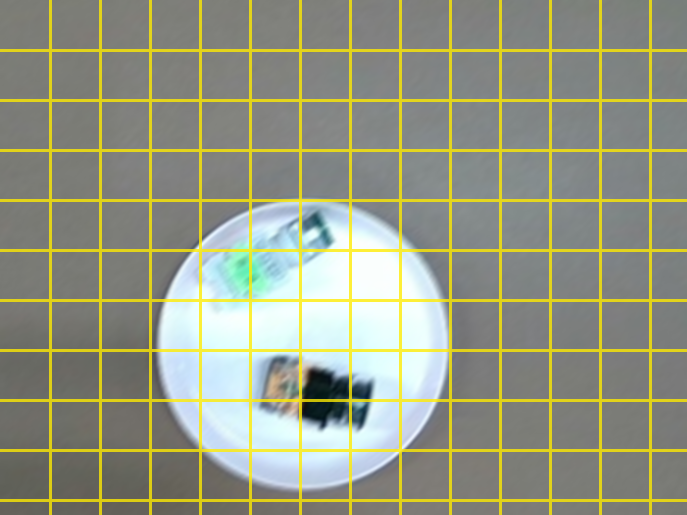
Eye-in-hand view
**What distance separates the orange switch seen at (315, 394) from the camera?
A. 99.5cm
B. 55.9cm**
B. 55.9cm

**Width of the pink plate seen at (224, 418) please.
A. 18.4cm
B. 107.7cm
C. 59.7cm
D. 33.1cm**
A. 18.4cm

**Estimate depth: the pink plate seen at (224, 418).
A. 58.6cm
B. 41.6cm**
A. 58.6cm

